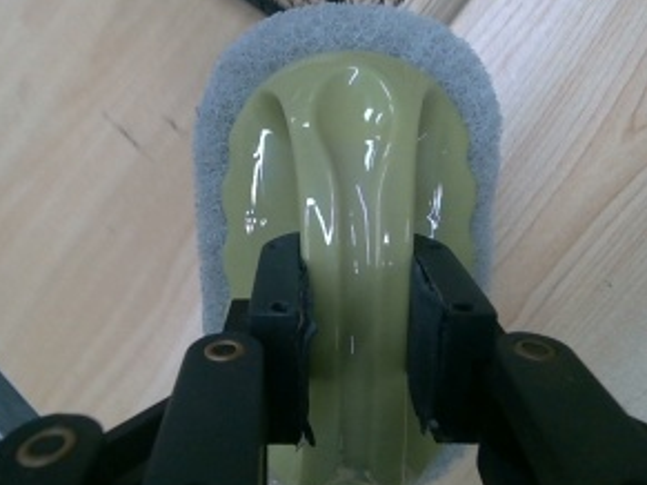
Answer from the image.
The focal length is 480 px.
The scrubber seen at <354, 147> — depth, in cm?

8.9 cm

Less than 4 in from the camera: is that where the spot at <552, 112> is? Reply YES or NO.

NO

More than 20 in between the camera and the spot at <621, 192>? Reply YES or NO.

NO

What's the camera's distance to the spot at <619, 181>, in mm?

193 mm

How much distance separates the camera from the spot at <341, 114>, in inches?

3.5 in

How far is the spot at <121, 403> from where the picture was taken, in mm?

241 mm

